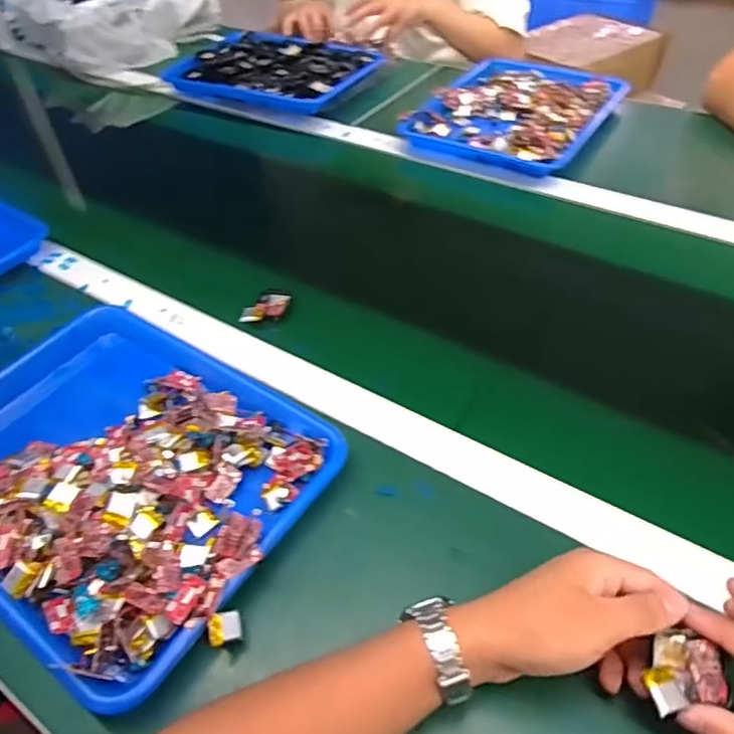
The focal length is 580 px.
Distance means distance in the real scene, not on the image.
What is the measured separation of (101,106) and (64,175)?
373 millimetres

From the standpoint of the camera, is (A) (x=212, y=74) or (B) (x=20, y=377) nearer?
(B) (x=20, y=377)

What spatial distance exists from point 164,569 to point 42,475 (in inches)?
5.93

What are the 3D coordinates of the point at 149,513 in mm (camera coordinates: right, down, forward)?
(-161, 108, 432)

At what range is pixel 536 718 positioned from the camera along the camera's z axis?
0.360m

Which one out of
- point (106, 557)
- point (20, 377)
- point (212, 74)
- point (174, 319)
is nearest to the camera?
point (106, 557)

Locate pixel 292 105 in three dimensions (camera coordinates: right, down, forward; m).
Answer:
(-0.115, -0.402, 0.896)

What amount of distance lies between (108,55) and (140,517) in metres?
0.984

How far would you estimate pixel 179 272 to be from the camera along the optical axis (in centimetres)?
85.4

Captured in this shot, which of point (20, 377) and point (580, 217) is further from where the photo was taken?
point (580, 217)

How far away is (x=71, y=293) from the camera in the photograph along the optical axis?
0.655m

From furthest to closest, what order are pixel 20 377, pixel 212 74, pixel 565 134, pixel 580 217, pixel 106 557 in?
pixel 580 217, pixel 212 74, pixel 565 134, pixel 20 377, pixel 106 557

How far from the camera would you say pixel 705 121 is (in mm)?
800

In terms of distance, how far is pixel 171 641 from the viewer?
37.6 centimetres

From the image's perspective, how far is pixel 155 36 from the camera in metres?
1.110

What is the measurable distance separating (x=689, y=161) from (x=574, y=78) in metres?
0.241

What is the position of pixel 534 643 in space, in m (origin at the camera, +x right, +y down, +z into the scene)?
(0.093, 0.153, 0.323)

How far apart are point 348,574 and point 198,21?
3.776 feet

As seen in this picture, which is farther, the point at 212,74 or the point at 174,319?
the point at 212,74

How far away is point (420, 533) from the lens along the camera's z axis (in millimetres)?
448

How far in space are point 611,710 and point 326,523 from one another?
0.220 m

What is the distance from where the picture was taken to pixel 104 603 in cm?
38.1

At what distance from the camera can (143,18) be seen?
1078 millimetres
